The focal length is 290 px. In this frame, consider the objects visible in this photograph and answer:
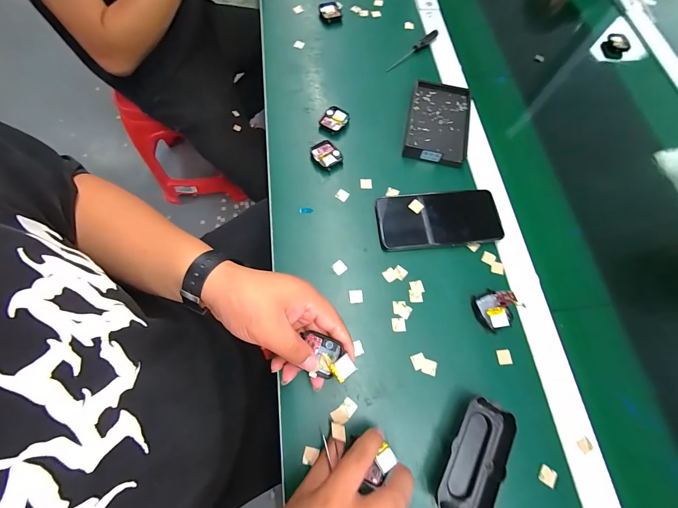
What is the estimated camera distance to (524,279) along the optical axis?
388 mm

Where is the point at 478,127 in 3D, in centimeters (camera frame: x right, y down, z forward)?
(21.6, -19.5, 45.6)

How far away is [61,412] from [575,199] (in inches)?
52.58

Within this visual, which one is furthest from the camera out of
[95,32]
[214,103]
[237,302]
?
[214,103]

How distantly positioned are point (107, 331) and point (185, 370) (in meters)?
0.112

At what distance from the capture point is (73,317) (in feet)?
0.651

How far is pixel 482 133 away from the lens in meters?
0.455

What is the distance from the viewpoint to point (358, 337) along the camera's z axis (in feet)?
1.142

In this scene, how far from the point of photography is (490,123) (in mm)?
1050

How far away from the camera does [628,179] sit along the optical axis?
0.894 meters

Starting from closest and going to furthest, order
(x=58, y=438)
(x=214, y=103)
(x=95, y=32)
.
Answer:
(x=58, y=438)
(x=95, y=32)
(x=214, y=103)

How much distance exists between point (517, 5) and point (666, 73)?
998 mm

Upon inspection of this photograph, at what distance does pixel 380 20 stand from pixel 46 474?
0.729m

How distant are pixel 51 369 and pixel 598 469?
499mm

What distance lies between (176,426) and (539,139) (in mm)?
1190

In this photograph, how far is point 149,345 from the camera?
10.20 inches

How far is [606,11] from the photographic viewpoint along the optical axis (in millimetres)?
660

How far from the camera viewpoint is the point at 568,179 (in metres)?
1.012

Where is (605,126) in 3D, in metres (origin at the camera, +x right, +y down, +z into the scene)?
(0.771, -0.371, 0.853)

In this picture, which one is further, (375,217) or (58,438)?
(375,217)

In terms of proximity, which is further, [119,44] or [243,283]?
[119,44]

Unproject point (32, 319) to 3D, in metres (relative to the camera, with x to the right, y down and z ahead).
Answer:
(-0.184, 0.039, 0.176)

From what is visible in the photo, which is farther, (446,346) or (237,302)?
(446,346)
